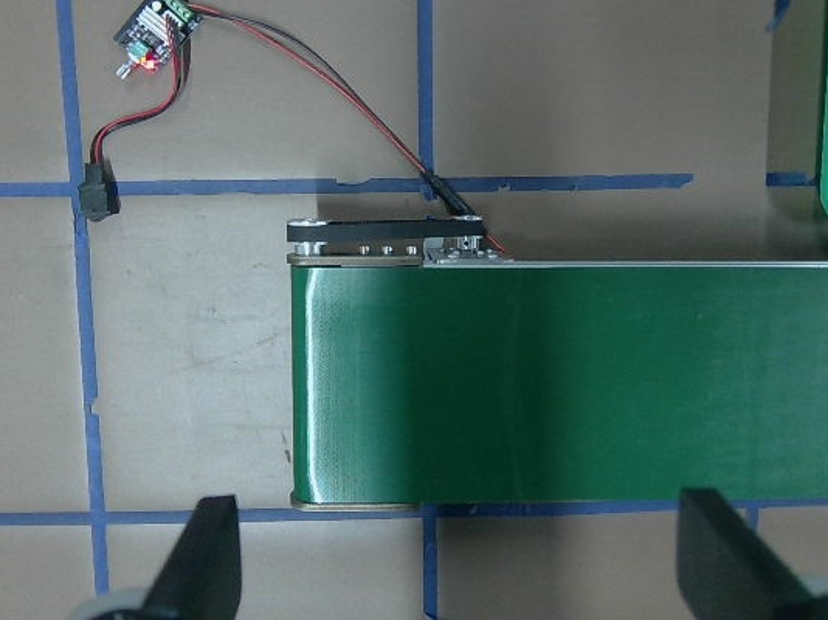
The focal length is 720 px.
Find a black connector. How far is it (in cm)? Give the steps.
Pixel: (98, 192)
Endpoints: (95, 164), (101, 219)
Apparent size = √((101 - 95)² + (219 - 164)²) = 55 px
True size ≈ 3.7 cm
Distance = focal length · true size / apparent size = 720 · 3.7 / 55 = 48.4 cm
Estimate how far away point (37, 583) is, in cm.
52.2
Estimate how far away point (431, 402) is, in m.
0.437
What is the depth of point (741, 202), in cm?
50.3
